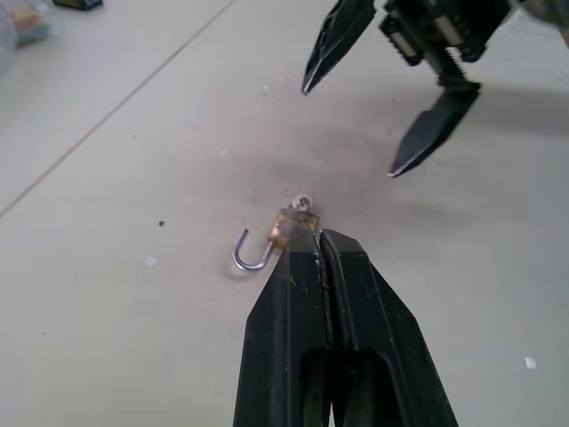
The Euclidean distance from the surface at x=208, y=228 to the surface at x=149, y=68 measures 19.5 centimeters.
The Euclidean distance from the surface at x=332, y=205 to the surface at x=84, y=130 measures 18.7 centimeters.
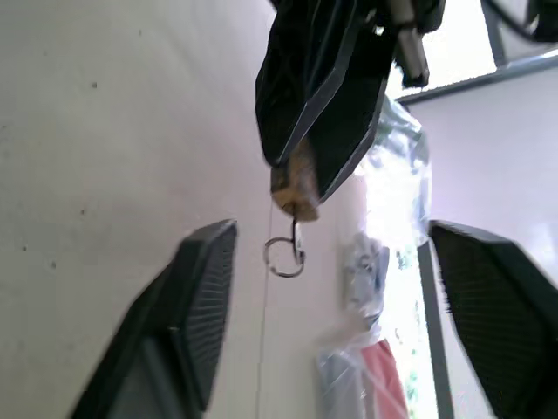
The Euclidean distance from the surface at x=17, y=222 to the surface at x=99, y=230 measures 3.7 centimeters.
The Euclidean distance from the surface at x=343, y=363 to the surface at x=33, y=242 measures 30.6 centimeters.
